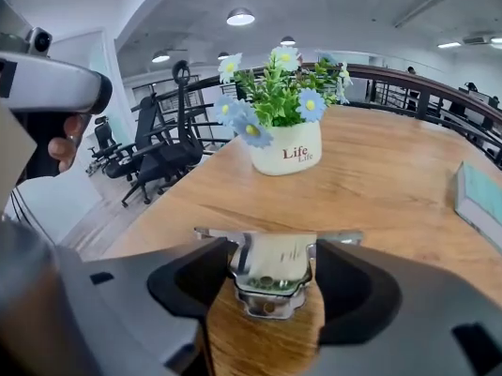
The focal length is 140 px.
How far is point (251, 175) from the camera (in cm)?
22.8
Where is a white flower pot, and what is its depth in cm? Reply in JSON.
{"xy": [296, 147], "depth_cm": 19.7}
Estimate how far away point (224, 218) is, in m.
0.162
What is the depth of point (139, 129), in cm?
129.8
